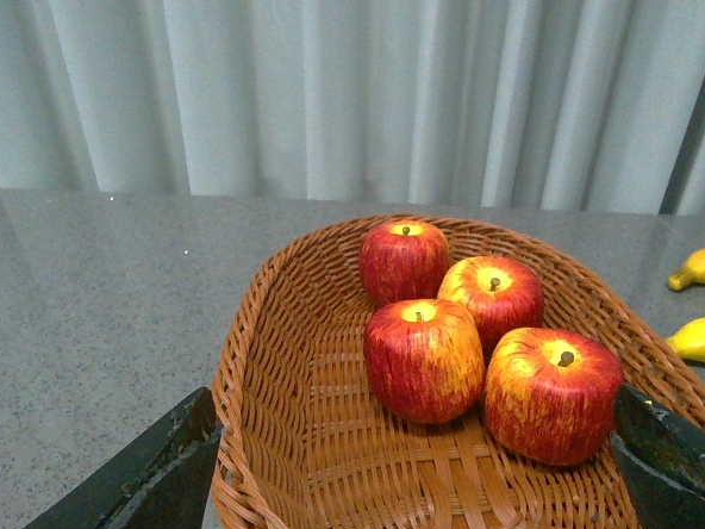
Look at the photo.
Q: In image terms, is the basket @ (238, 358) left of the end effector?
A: Yes.
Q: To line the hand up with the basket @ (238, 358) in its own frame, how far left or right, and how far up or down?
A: The gripper should go 2.8 in left and 3.2 in down.
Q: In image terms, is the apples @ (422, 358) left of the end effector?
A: No.
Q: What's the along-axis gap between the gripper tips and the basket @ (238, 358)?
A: Around 4.6 in forward.
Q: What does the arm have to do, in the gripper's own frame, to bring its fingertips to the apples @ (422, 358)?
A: The hand-frame displacement from the fingertips to the apples @ (422, 358) is 0.9 in right, 3.3 in down and 4.7 in forward.
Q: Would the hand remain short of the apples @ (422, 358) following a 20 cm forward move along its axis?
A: No.
